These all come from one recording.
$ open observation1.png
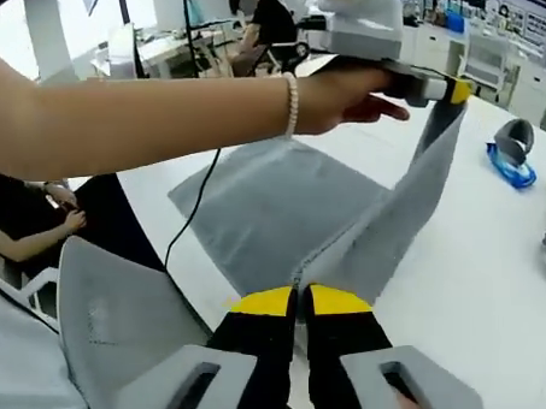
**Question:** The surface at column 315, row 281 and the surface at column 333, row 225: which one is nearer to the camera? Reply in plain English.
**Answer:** Of the surface at column 315, row 281 and the surface at column 333, row 225, the shallower in depth is the surface at column 315, row 281.

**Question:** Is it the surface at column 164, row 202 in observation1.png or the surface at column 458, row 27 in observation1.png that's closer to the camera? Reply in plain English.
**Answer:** Of the surface at column 164, row 202 in observation1.png and the surface at column 458, row 27 in observation1.png, nearest the camera position is the surface at column 164, row 202 in observation1.png.

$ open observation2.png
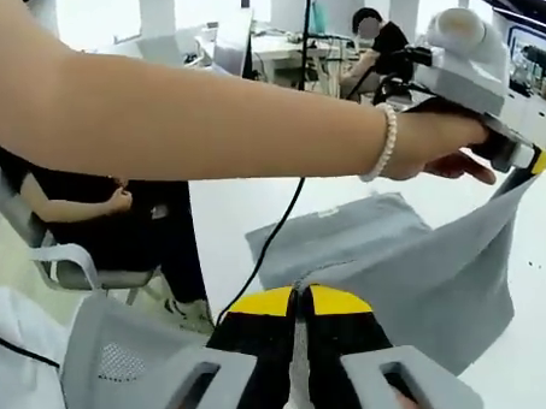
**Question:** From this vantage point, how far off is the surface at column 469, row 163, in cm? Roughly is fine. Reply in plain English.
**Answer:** In camera coordinates, the surface at column 469, row 163 has a depth of 18cm.

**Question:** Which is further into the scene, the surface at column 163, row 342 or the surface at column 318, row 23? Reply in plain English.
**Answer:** Of the pair the surface at column 163, row 342 and the surface at column 318, row 23, the one farther out is the surface at column 318, row 23.

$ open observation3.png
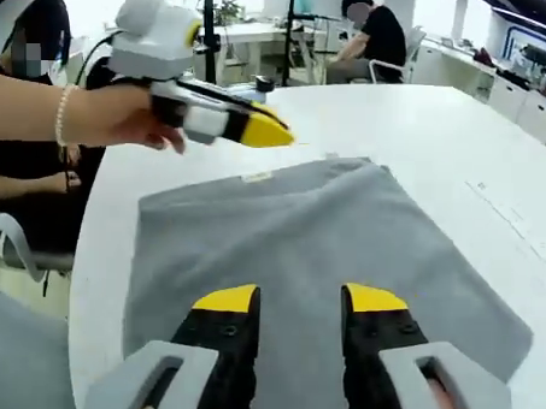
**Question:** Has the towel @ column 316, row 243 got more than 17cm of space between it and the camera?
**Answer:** Yep.

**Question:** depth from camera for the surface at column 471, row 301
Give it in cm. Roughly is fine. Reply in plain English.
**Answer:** The estimated depth of the surface at column 471, row 301 from the camera is 19cm.

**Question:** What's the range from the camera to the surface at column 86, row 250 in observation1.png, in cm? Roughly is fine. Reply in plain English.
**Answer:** The photo places the surface at column 86, row 250 in observation1.png at a depth of 27cm.

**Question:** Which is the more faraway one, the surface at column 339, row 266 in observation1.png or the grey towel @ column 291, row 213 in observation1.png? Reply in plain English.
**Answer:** Seen from the camera, of the surface at column 339, row 266 in observation1.png and the grey towel @ column 291, row 213 in observation1.png the further one is the grey towel @ column 291, row 213 in observation1.png.

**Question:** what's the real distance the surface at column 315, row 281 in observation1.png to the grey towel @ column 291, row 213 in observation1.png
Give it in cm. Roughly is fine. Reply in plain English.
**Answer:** The real-world distance between the surface at column 315, row 281 in observation1.png and the grey towel @ column 291, row 213 in observation1.png is approximately 35cm.

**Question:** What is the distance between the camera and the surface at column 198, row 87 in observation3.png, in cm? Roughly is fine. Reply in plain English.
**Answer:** The photo places the surface at column 198, row 87 in observation3.png at a depth of 21cm.

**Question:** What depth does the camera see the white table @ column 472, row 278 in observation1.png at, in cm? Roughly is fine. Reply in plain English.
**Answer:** The distance between the lens and the white table @ column 472, row 278 in observation1.png is 32cm.

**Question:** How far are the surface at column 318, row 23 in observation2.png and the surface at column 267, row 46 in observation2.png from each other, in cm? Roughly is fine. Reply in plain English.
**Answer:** Taking depth into account, the surface at column 318, row 23 in observation2.png and the surface at column 267, row 46 in observation2.png are 77cm apart.

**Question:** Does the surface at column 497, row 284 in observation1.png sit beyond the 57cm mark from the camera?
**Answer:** Nope.

